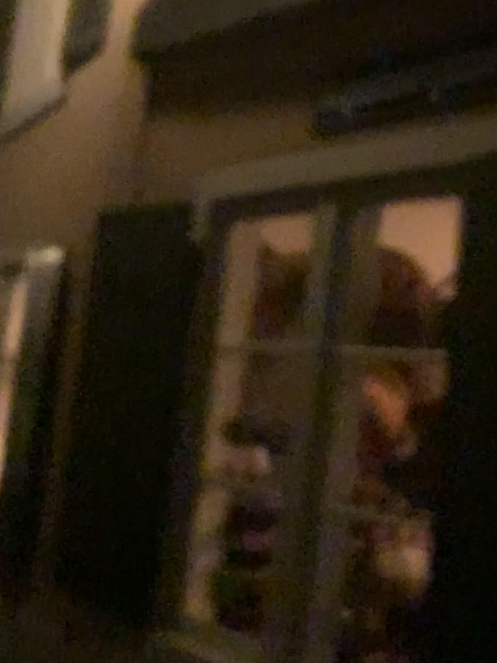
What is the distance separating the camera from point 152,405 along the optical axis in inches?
177

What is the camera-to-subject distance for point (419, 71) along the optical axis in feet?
11.5

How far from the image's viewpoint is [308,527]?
3801mm

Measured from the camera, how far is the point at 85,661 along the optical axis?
15.3ft

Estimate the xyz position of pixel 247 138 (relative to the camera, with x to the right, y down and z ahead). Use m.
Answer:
(0.00, -0.69, 4.27)

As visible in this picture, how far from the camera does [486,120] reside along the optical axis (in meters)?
3.27

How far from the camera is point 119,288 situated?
4.73 meters

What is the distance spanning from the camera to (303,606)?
382cm

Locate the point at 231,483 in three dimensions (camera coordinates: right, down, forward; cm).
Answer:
(-6, 55, 445)

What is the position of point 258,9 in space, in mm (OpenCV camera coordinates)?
(34, -1106, 4097)

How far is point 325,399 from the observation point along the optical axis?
3.77m

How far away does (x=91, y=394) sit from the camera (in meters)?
4.80
